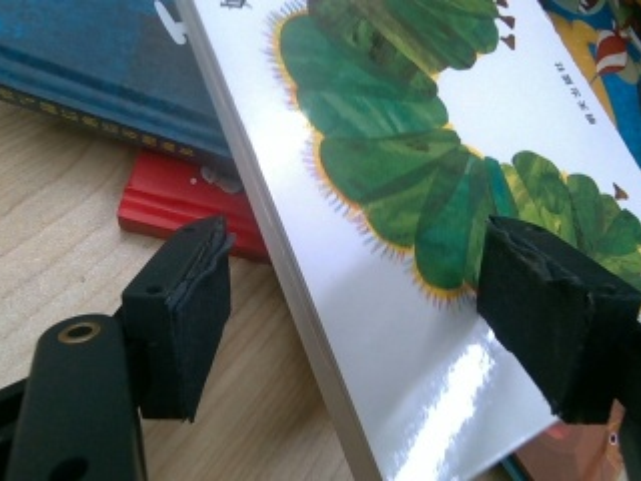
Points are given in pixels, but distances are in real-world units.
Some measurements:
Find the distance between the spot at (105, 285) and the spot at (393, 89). Approx. 9.3 centimeters.
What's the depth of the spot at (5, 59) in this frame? Approx. 10.2 centimeters.
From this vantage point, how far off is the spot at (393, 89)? Approx. 10.5 centimeters.
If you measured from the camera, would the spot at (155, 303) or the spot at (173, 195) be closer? The spot at (155, 303).
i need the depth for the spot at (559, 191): Approx. 11.7 centimeters.
